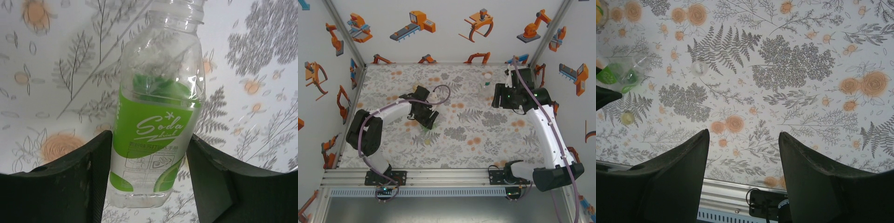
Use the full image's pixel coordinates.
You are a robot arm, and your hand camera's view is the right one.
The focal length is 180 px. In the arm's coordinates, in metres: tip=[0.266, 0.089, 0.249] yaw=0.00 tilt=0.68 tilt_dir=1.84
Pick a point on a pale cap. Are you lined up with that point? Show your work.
Pale cap: pixel (699, 68)
Spot straight below the gripper: (769, 96)
Error right in the image ≈ -0.151 m
Error up in the image ≈ 0.055 m
Image right, in the arm's axes = (cos(yaw), sin(yaw)) = (cos(0.00), sin(0.00)) = (1.000, 0.000)
Image up, in the arm's axes = (-sin(yaw), cos(yaw)) = (0.000, 1.000)
Move = error right × image right + error up × image up = -0.151 × (1.000, 0.000) + 0.055 × (0.000, 1.000) = (-0.151, 0.055) m
Goal = tip + move = (0.266, 0.089) + (-0.151, 0.055) = (0.115, 0.144) m
Distance to move = √((-0.151)² + 0.055²) = 0.161 m
Lined up (within 0.02 m)? 0.161 ≥ 0.02, so no
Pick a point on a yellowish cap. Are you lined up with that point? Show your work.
Yellowish cap: pixel (627, 117)
Spot straight below the gripper: (769, 96)
Error right in the image ≈ -0.353 m
Error up in the image ≈ -0.067 m
Image right, in the arm's axes = (cos(yaw), sin(yaw)) = (cos(0.00), sin(0.00)) = (1.000, 0.000)
Image up, in the arm's axes = (-sin(yaw), cos(yaw)) = (0.000, 1.000)
Move = error right × image right + error up × image up = -0.353 × (1.000, 0.000) + (-0.067) × (0.000, 1.000) = (-0.353, -0.067) m
Goal = tip + move = (0.266, 0.089) + (-0.353, -0.067) = (-0.087, 0.022) m
Distance to move = √((-0.353)² + (-0.067)²) = 0.359 m
Lined up (within 0.02 m)? 0.359 ≥ 0.02, so no
